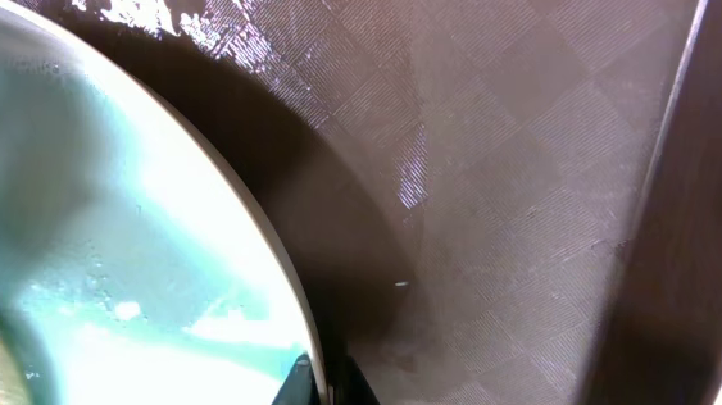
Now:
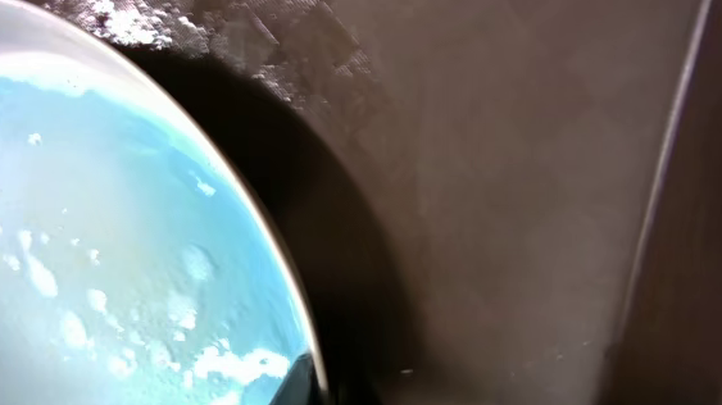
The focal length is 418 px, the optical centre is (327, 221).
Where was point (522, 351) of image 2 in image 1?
[524, 258]
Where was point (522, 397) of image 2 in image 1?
[523, 309]
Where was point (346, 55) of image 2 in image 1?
out of view
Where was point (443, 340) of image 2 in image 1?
[437, 250]
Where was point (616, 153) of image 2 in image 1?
[638, 17]
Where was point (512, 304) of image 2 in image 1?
[513, 205]
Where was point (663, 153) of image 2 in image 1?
[697, 11]
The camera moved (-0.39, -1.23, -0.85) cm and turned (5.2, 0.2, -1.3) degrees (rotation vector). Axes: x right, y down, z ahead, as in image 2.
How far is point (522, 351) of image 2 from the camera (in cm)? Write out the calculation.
In image 1: (524, 258)
Lens distortion: small
With the camera's turn undone = (524, 258) rotated by (-5.2, -0.2, 1.3) degrees = (523, 301)
Disparity in y = 301 - 351 = -50 px
Pixels from centre = 301 - 221 = 80 px
Depth = (focal length × move down - pixels from centre × move ahead) / disparity = (418 × (-1.23) - 80 × (-0.85)) / (-50) = (-514.14 - (-68)) / (-50) = -446.14 / (-50) = 8.9 cm
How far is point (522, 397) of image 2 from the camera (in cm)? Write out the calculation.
In image 1: (523, 309)
Lens distortion: small
With the camera's turn undone = (523, 309) rotated by (-5.2, -0.2, 1.3) degrees = (523, 354)
Disparity in y = 354 - 397 = -43 px
Pixels from centre = 354 - 221 = 133 px
Depth = (focal length × move down - pixels from centre × move ahead) / disparity = (418 × (-1.23) - 133 × (-0.85)) / (-43) = (-514.14 - (-113.05)) / (-43) = -401.09 / (-43) = 9.3 cm
